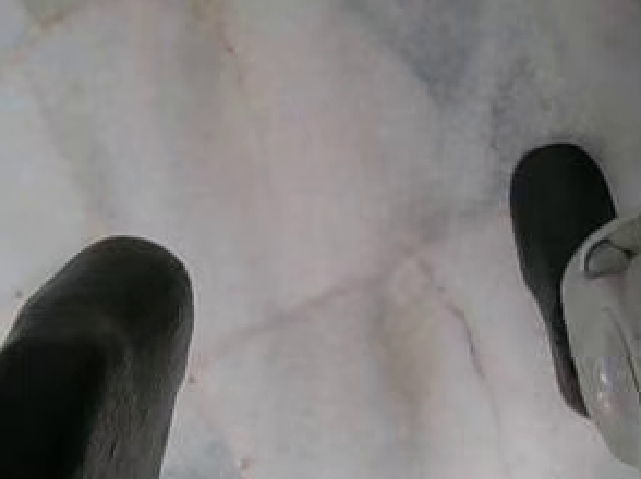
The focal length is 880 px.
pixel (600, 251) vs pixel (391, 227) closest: Pixel (600, 251).
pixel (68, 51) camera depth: 63.3 cm.
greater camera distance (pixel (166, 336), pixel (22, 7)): Pixel (22, 7).
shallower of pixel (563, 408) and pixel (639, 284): Pixel (639, 284).
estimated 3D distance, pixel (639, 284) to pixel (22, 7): 51.0 cm.
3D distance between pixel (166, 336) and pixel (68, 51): 58.2 cm.
